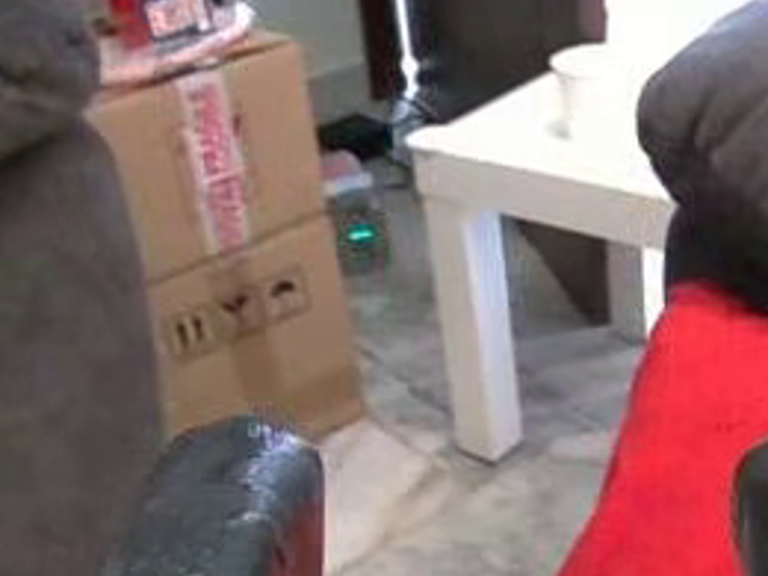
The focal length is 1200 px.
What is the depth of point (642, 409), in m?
0.540
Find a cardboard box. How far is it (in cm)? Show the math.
Pixel: (217, 149)
Edge pixels: (188, 75), (253, 240)
Size in the image = √((253 - 188)² + (240 - 75)²) = 177 px
Physical size ≈ 16.2 cm
Depth = focal length × physical size / size in the image = 1200 × 16.2 / 177 = 109.8 cm
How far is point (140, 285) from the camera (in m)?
0.891
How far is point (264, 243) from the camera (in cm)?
113.9
